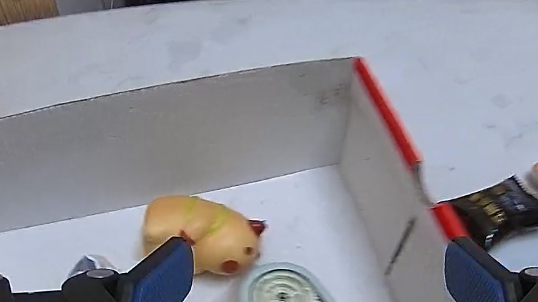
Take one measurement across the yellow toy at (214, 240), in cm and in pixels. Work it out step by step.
Real span ≈ 7.3 cm
Edges: (144, 219), (258, 253)
Span in pixels = √((258 − 144)² + (253 − 219)²) = 119 px
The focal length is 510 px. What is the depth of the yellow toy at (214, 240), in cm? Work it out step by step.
Distance = focal length × real span ÷ span in pixels = 510 × 7.3 ÷ 119 = 31.3 cm
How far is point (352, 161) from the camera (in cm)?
35.7
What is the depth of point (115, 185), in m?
0.324
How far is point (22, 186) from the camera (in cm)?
29.2
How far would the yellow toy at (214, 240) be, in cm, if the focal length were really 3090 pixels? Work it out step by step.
Distance = focal length × real span ÷ span in pixels = 3090 × 7.3 ÷ 119 = 189.6 cm
